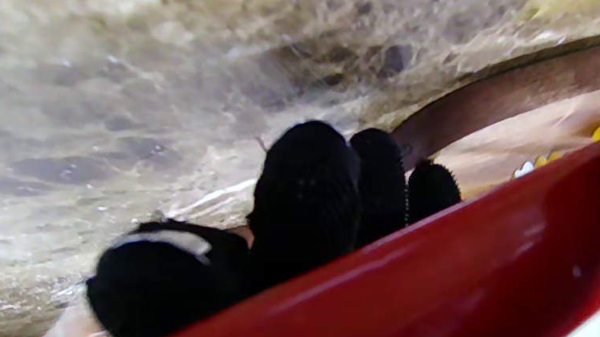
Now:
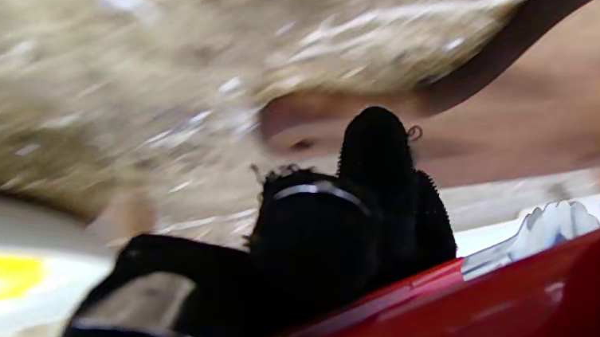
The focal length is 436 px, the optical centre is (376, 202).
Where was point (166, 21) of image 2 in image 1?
[11, 247]
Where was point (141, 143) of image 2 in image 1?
[49, 298]
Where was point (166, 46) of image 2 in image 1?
[24, 256]
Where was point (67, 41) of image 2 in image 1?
out of view
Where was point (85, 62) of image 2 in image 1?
out of view
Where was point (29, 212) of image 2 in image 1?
out of view
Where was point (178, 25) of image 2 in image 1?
[24, 246]
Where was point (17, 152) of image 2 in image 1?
out of view
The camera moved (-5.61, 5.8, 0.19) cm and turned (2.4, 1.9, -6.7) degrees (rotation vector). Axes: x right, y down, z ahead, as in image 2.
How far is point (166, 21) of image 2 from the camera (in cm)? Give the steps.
Match in image 1: (11, 247)
Lens distortion: small
Corrected for the turn = (11, 247) rotated by (-2.4, -1.9, 6.7) degrees = (-19, 222)
Parallax in y = 222 − 21 = 201 px
Pixels from centre = 222 − 202 = 20 px
Depth = (focal length × move down − pixels from centre × move ahead) / parallax = (436 × 5.8 − 20 × 0.19) / 201 = (2528.8 − 3.8) / 201 = 2525 / 201 = 12.6 cm
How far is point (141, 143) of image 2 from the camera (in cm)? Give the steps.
Match in image 1: (49, 298)
Lens distortion: small
Corrected for the turn = (49, 298) rotated by (-2.4, -1.9, 6.7) degrees = (12, 279)
Parallax in y = 279 − 143 = 136 px
Pixels from centre = 279 − 202 = 77 px
Depth = (focal length × move down − pixels from centre × move ahead) / parallax = (436 × 5.8 − 77 × 0.19) / 136 = (2528.8 − 14.63) / 136 = 2514.17 / 136 = 18.5 cm
